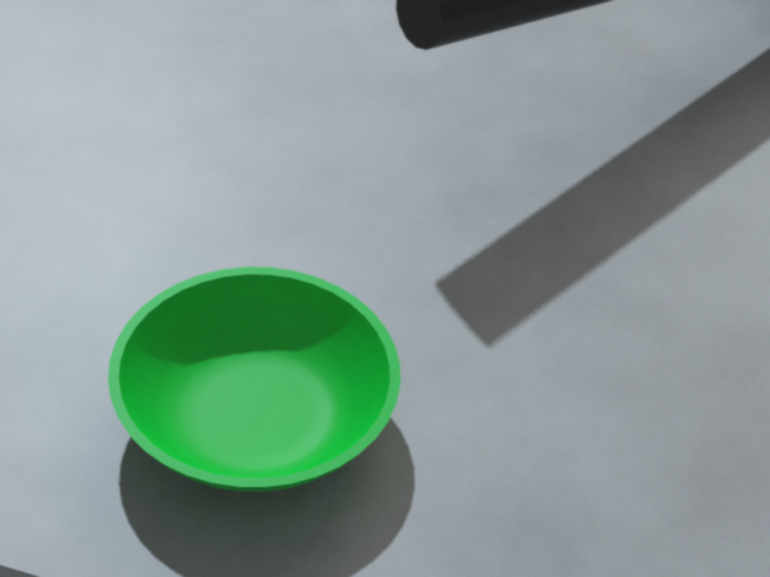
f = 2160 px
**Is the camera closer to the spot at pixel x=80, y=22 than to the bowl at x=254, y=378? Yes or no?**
No.

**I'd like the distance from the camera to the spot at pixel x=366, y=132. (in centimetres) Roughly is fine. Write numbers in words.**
Seventy centimetres.

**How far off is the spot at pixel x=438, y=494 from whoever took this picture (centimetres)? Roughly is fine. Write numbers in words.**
Sixty centimetres.

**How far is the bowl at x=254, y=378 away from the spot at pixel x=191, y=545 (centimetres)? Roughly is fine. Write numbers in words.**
Six centimetres.

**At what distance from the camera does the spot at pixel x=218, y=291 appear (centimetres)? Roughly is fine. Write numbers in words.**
Sixty-two centimetres.

